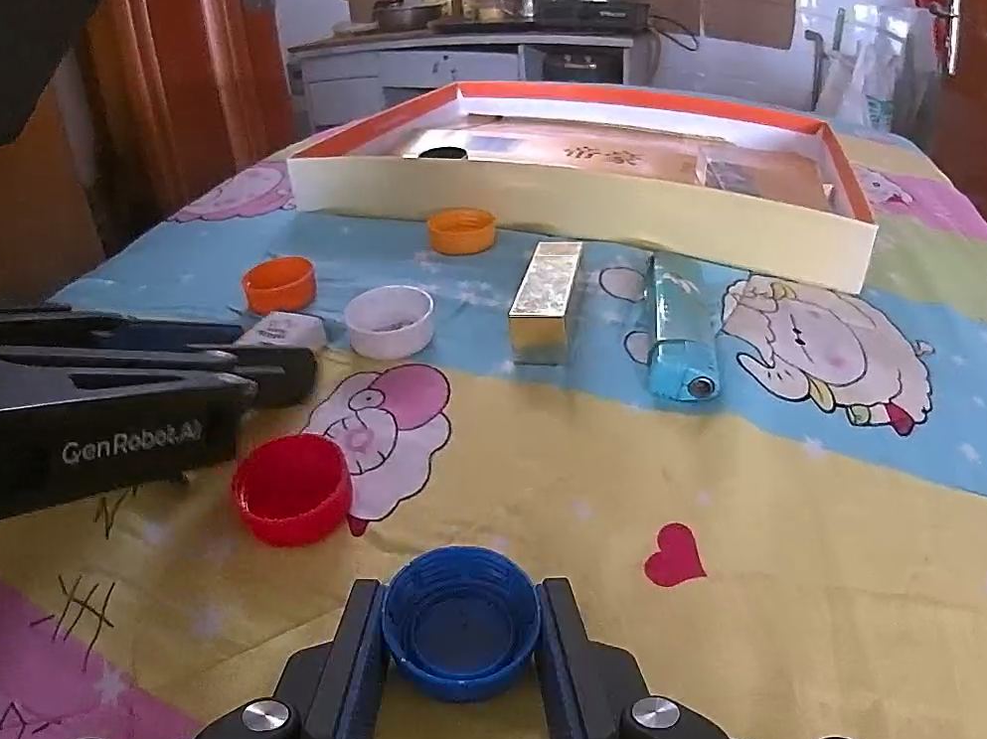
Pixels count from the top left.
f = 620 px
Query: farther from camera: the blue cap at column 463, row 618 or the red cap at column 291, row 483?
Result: the red cap
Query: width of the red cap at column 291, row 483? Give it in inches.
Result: 1.2 inches
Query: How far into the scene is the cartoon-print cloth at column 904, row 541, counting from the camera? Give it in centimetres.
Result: 12.9 centimetres
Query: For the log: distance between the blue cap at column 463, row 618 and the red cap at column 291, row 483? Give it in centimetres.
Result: 6.6 centimetres
